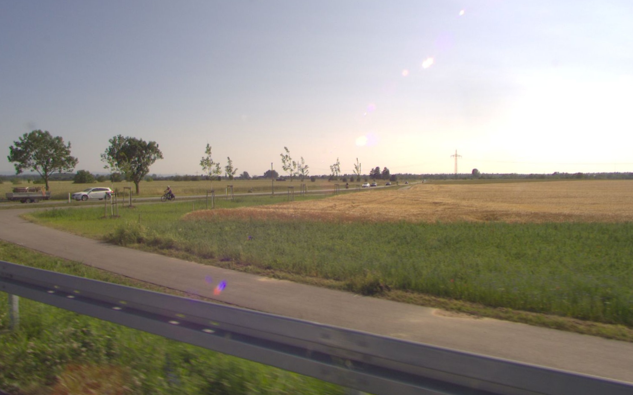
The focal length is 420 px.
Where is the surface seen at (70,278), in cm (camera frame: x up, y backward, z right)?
(-240, -1245, -756)

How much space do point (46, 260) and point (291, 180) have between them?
3709 centimetres

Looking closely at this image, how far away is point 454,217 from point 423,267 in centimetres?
1824

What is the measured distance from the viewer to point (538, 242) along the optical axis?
2103 cm

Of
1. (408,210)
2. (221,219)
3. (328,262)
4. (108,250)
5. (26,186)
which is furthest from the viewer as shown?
(26,186)

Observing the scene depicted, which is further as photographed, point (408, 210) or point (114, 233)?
point (408, 210)

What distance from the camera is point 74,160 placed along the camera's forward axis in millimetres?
58738

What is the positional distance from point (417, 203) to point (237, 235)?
3181 cm

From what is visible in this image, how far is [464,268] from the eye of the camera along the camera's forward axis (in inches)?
532

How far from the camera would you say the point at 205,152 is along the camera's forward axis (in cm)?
3656

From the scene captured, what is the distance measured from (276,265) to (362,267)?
320cm

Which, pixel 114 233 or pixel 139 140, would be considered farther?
pixel 139 140

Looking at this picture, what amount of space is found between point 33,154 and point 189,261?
51.5 meters

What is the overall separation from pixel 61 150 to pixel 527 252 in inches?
2341

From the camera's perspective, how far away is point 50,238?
62.8ft

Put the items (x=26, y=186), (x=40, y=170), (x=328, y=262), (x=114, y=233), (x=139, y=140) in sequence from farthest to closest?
(x=139, y=140), (x=40, y=170), (x=26, y=186), (x=114, y=233), (x=328, y=262)

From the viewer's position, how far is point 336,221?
2782 cm

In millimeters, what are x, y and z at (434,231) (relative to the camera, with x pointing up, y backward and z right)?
(-1868, -24745, 6740)

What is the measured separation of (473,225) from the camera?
26.9m

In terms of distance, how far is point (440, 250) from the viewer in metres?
18.6

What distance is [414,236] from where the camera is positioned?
21.3 meters

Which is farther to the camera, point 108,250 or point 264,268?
point 108,250

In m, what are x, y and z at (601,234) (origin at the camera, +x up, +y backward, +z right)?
(-2.04, -25.08, 16.17)
